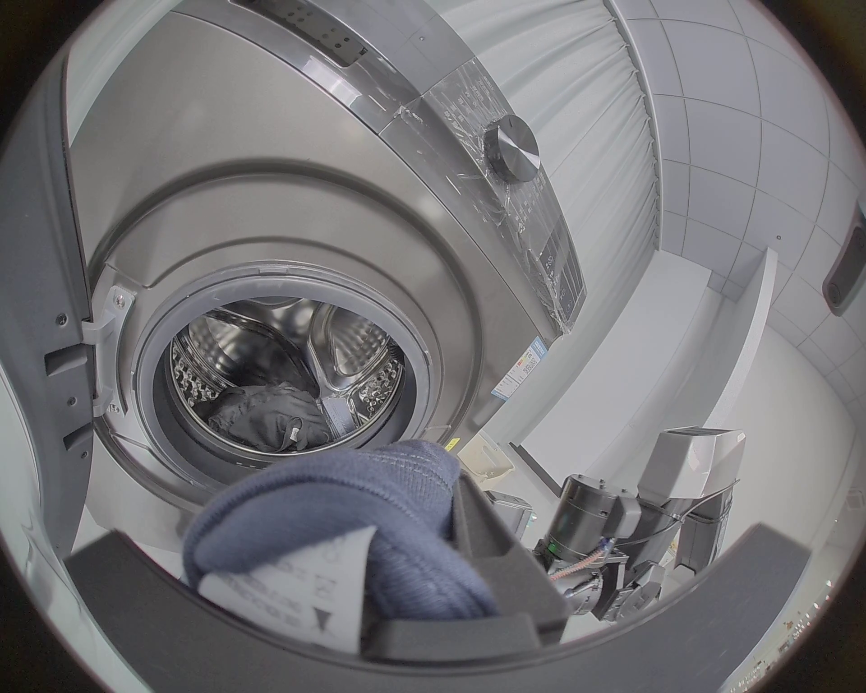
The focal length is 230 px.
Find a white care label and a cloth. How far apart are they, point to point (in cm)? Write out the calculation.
White care label: pixel (536, 352), depth ≈ 35.2 cm
Cloth: pixel (281, 417), depth ≈ 34.9 cm
Offset across the image ≈ 43.9 cm
Depth offset = 35.2 − 34.9 = 0.3 cm
Straight-line distance = √(offset across the image² + depth offset²) = √(43.9² + 0.3²) = 43.9 cm
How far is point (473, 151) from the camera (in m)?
0.143
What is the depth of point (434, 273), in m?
0.206
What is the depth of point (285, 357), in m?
0.485
